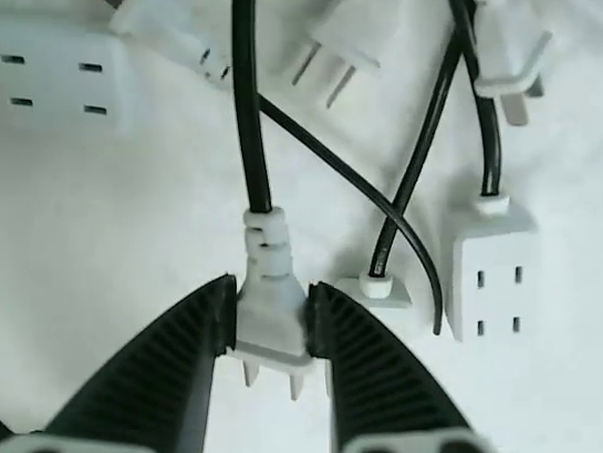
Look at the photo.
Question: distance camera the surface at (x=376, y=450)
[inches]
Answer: 3.0 inches

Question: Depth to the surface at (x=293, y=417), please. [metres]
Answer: 0.234 metres

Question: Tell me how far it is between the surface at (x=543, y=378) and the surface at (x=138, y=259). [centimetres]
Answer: 17.5 centimetres

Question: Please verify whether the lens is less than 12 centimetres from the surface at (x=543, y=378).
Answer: No

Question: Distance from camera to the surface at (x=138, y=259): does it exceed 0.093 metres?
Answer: Yes

